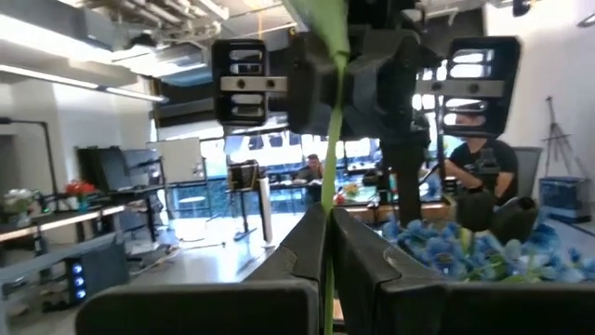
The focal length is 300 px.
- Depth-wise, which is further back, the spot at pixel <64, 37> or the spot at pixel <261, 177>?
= spot at pixel <261, 177>
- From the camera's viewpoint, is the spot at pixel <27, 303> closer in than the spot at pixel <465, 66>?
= No
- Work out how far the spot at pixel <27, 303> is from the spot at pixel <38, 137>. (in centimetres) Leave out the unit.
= 181
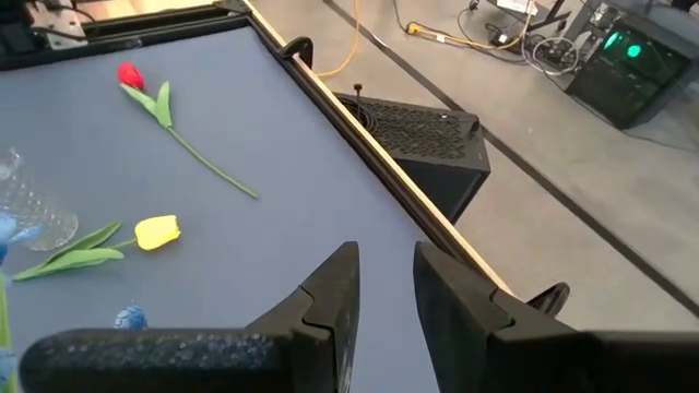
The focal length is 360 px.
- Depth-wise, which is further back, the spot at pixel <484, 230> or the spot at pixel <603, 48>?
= spot at pixel <603, 48>
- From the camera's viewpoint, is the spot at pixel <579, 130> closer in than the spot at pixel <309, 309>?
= No
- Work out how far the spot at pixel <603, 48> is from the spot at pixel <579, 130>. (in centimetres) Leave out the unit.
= 65
